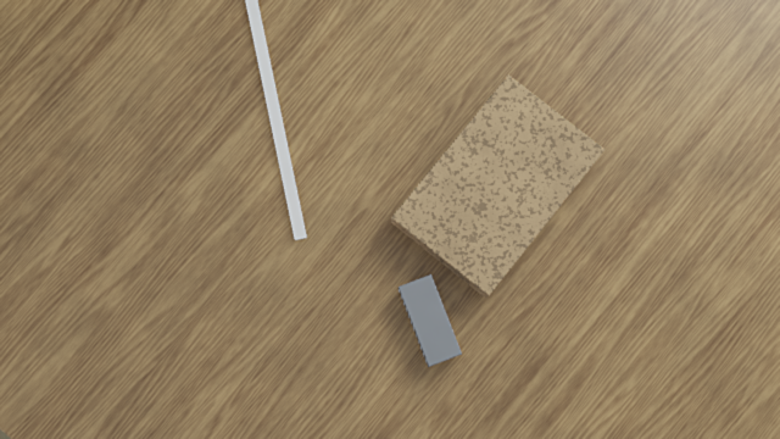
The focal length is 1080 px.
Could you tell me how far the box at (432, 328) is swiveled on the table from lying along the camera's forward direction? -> roughly 21°
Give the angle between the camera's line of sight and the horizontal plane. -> roughly 82°
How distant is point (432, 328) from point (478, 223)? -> roughly 3.8in
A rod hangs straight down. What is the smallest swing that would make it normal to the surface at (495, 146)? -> roughly 0°
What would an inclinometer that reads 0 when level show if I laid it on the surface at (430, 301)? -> roughly 0°
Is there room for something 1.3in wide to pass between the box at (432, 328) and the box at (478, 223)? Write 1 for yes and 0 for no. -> 0
